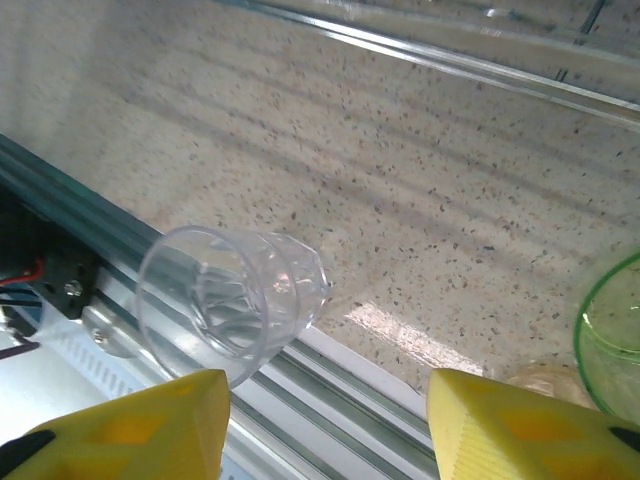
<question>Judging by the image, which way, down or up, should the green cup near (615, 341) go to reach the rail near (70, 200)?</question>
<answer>up</answer>
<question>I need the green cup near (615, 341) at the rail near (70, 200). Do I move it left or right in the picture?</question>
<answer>left</answer>
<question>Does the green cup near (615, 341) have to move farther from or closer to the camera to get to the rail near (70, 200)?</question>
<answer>farther</answer>
